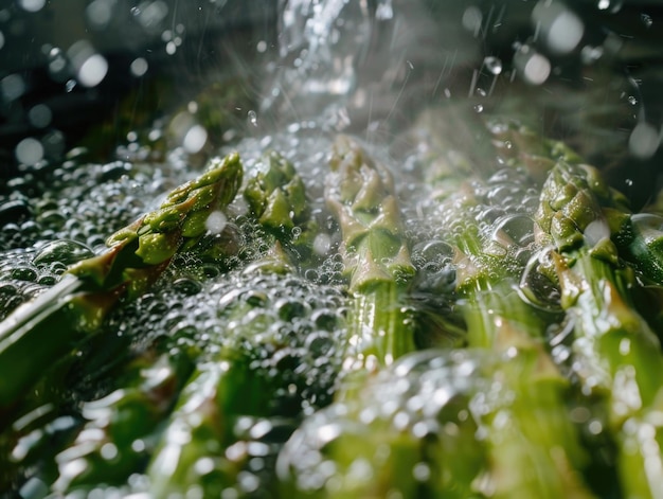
**Say which is nearer to the lens: point 306,81 or the asparagus spear at 372,257.**
Going with the asparagus spear at 372,257.

**Estimate how far from the lens point 432,111 is.**
Its depth is about 0.233 metres.

**Quick one: depth of point 74,124?**
That's 0.237 metres.

**Estimate the distance between the camera and point 619,52.**
I'd estimate 0.218 metres.

**The asparagus spear at 372,257 from point 432,111, distance?**
Roughly 0.075 metres in a straight line.

